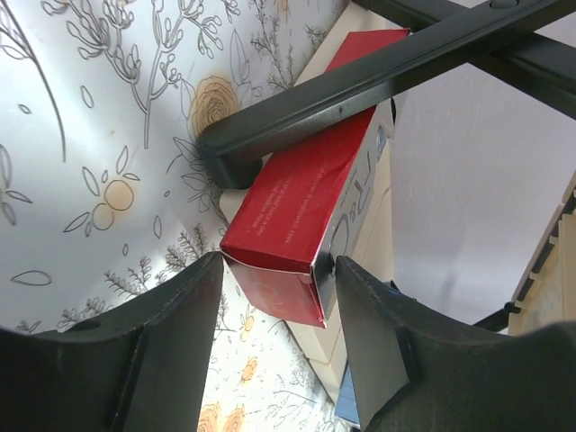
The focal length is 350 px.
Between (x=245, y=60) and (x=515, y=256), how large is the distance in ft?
1.850

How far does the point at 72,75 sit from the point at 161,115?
1.48 inches

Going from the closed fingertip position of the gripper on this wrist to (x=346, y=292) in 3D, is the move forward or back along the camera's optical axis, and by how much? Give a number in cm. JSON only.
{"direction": "back", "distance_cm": 2.2}

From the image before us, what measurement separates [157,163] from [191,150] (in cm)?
2.1

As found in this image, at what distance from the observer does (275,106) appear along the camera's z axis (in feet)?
0.511

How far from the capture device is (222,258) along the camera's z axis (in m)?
0.148

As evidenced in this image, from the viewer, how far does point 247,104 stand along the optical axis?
0.193m

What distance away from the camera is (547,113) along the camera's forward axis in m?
0.377

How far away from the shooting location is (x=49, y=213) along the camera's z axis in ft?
0.357

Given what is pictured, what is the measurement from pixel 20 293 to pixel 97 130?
0.057 metres

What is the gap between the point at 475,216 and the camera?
0.523m

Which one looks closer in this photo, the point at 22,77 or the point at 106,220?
the point at 22,77

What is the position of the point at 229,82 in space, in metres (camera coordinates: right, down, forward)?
(-0.026, -0.068, 0.176)

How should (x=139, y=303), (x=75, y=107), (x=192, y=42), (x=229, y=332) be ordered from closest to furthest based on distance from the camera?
(x=139, y=303) → (x=75, y=107) → (x=192, y=42) → (x=229, y=332)

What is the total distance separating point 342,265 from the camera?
0.443 ft

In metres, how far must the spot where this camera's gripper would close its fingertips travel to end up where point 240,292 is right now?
0.080

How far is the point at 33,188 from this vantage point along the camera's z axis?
10.4 centimetres

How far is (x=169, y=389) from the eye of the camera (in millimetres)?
83

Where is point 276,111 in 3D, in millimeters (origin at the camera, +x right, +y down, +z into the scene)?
(-2, -47, 154)

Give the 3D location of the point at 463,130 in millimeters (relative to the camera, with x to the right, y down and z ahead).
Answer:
(220, -108, 423)

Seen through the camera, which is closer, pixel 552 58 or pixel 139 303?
pixel 139 303

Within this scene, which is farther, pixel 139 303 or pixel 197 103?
pixel 197 103

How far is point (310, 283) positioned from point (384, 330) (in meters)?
0.050

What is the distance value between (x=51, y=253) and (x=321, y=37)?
23.4 centimetres

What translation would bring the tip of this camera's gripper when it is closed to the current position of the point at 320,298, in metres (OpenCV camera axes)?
(0.017, 0.013, -0.011)

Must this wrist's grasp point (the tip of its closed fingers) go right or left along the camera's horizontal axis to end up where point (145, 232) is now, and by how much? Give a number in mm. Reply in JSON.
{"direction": "left", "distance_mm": 54}

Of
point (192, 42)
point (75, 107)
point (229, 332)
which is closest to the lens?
point (75, 107)
